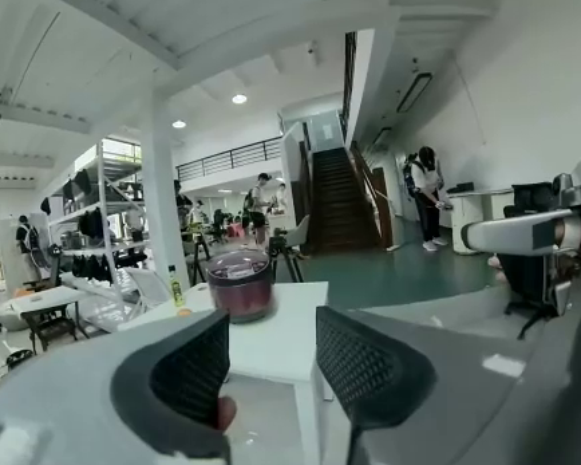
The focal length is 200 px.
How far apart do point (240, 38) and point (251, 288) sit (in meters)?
1.99

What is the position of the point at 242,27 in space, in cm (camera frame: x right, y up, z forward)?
(-37.5, 180.7, 122.3)

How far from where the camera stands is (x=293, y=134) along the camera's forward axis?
4266 millimetres

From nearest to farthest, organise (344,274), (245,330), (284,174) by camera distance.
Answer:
(245,330)
(344,274)
(284,174)

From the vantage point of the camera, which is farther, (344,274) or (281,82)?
(281,82)

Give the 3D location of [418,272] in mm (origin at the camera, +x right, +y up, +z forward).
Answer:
(1392, -457, 2049)

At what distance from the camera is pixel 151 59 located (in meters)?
1.16

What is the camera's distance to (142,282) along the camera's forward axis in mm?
1322

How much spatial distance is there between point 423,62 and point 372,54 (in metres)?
1.09

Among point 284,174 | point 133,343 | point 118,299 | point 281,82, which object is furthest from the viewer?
point 281,82

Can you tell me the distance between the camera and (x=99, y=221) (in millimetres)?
1308

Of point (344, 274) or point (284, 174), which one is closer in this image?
point (344, 274)

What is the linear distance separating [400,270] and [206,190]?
214.00 inches

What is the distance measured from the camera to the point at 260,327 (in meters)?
0.68

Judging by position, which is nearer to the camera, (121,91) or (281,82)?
(121,91)

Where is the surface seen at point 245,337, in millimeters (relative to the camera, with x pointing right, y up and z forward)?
(-142, -351, 631)

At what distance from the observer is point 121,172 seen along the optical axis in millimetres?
1706

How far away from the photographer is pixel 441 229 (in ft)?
11.03

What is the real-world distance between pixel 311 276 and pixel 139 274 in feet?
6.18

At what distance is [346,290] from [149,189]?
86.95 inches

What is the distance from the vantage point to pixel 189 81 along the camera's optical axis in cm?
154.3

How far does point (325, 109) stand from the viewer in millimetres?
5736

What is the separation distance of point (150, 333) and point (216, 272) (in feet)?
2.11
